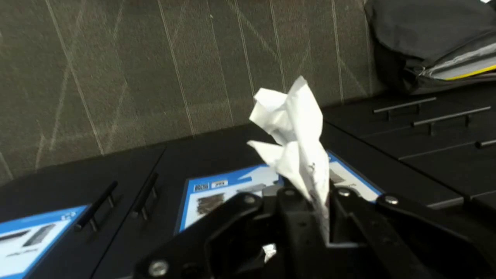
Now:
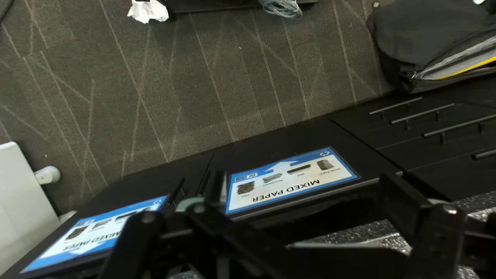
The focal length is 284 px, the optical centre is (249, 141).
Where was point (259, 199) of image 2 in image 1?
hidden
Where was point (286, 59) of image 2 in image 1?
[267, 39]
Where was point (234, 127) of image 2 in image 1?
[195, 116]
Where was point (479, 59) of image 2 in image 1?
[491, 62]
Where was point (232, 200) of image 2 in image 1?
[188, 222]
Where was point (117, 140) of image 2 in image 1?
[32, 120]
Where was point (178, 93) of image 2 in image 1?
[124, 66]
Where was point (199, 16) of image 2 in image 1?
out of view
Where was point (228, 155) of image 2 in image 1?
[186, 152]
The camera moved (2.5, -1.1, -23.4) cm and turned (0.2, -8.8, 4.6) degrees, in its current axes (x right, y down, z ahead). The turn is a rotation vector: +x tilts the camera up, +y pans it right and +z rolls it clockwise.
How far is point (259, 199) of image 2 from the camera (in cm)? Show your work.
Same point in image 1: hidden, so can't triangulate
Depth by eye ≈ 60.6 cm
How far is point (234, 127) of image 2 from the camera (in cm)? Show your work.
Same point in image 1: (195, 116)
Lens distortion: small
Without the rotation = (195, 116) rotated by (-0.2, 8.8, -4.6) degrees = (237, 120)
Disparity in y = 120 - 127 = -7 px, too small to triangulate
Depth by eye ≈ 121.5 cm
